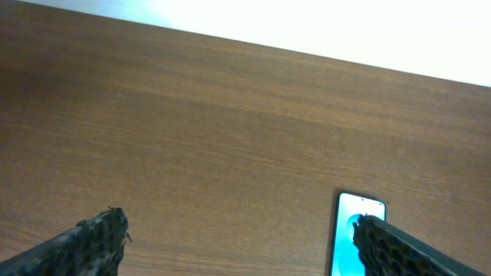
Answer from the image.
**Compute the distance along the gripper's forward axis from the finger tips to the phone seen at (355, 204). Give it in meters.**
Approximately 0.231 m.

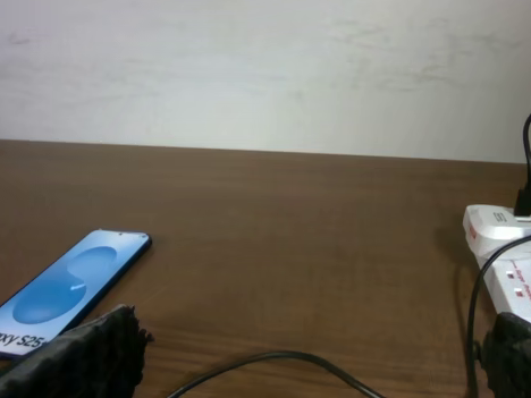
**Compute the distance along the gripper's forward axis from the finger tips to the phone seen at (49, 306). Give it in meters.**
Approximately 0.171 m.

